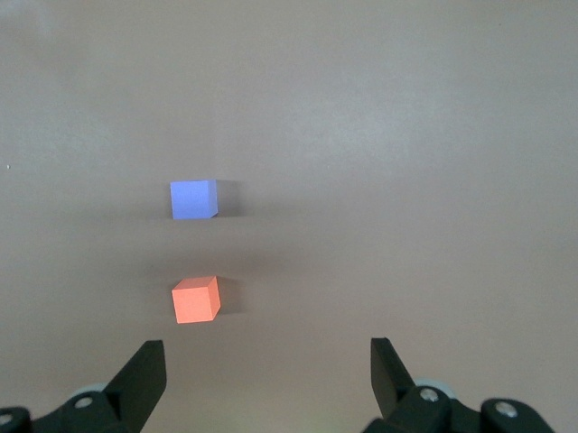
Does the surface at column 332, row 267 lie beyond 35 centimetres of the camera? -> Yep
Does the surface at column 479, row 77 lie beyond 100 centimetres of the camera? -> Nope
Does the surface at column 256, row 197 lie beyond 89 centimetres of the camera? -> Nope
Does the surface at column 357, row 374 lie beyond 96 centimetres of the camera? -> Nope
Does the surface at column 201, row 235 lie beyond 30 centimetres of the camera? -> Yep
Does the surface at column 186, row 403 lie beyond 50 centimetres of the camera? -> Yep
